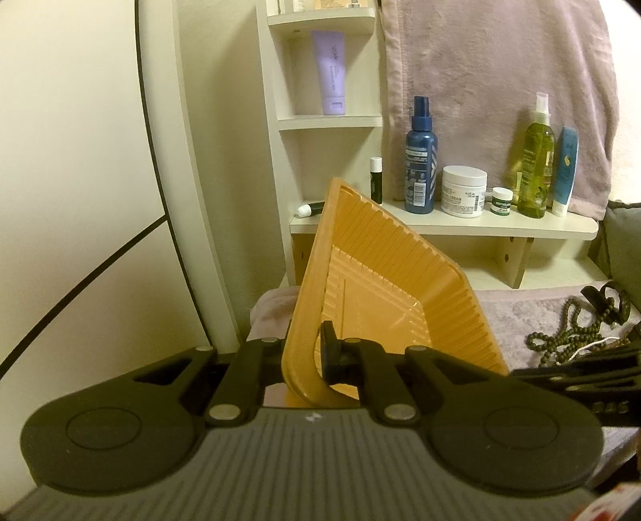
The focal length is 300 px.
Prompt: Taking 0.3 metres as the threshold, is the spot at <384, 156> beyond it from the camera?
Response: Yes.

Prompt: Taking 0.6 metres as the threshold, is the spot at <119, 209> beyond it from the camera?
Response: No.

Prompt: Taking 0.2 metres as the threshold, is the spot at <299, 243> beyond it from the camera?
Response: Yes.

Prompt: Taking 0.16 metres as the threshold, is the spot at <256, 318> beyond it from the camera?
Response: Yes.

